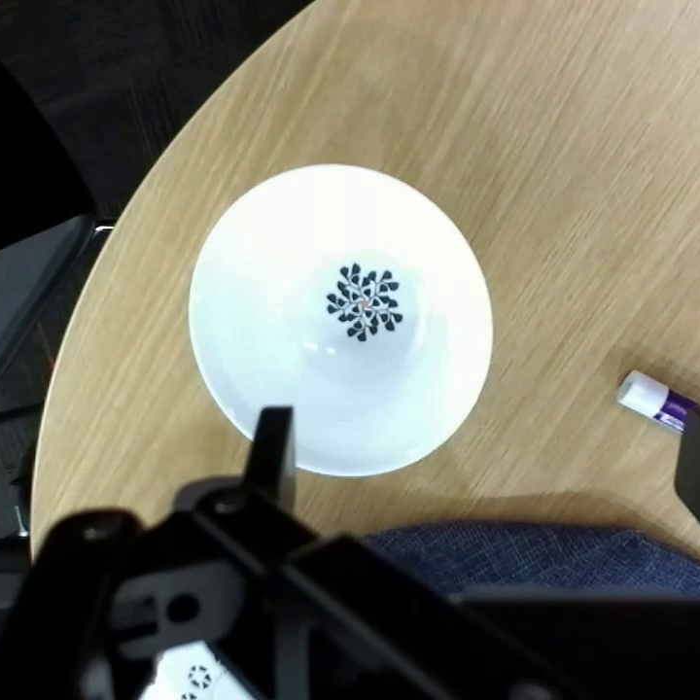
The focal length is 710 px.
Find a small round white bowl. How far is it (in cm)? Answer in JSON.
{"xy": [342, 309], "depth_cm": 38.5}
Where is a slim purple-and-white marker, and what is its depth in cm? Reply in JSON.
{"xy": [645, 395], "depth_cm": 35.1}
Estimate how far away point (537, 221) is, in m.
0.357
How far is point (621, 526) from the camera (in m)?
0.388
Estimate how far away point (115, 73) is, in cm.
118.8
